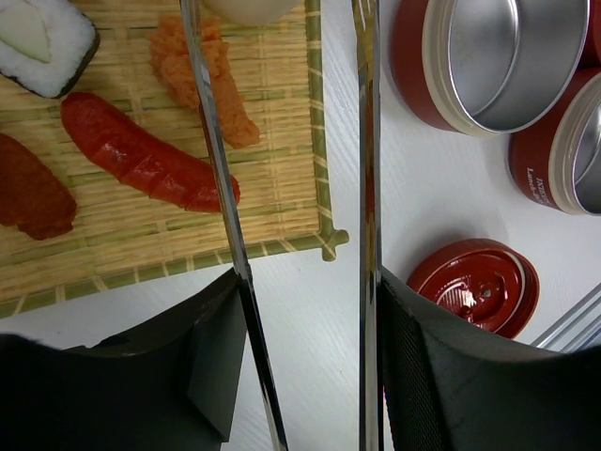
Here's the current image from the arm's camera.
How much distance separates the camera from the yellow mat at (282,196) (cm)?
~23cm.
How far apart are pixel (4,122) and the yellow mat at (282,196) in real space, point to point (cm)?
~15cm.
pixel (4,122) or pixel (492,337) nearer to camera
Pixel (492,337).
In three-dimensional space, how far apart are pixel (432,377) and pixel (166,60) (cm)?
~16cm.
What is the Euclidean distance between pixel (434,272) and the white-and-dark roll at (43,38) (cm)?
~28cm.
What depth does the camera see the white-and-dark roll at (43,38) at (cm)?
~15cm.
